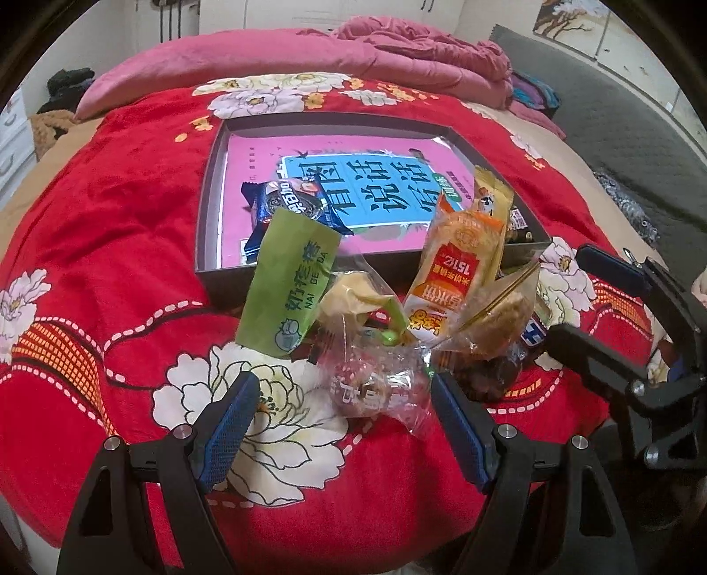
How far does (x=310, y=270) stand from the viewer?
14.4 cm

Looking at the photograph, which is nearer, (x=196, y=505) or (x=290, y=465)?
(x=196, y=505)

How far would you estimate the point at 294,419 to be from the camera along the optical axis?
0.13 m

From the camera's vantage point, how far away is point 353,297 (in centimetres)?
13.5

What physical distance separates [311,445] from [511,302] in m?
0.12

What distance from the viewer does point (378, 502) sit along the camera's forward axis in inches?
4.42

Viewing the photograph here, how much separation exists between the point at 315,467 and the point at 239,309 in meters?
0.10

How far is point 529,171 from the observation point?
0.34m

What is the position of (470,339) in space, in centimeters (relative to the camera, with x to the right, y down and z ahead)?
(6.1, 1.8, 12.7)

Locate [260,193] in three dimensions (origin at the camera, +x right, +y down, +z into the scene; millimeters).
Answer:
(-64, -79, 179)

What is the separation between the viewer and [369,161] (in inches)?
10.49

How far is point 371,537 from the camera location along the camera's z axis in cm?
10.1

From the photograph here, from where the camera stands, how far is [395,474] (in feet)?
0.40

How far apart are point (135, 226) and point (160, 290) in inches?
4.26

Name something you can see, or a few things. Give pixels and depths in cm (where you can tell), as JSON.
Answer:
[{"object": "red floral blanket", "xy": [132, 248], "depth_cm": 17.0}, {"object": "clear-wrapped pink sweet", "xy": [366, 389]}]

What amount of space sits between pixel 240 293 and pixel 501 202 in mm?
180

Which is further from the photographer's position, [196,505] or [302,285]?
[302,285]

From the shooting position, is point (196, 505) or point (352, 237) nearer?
point (196, 505)
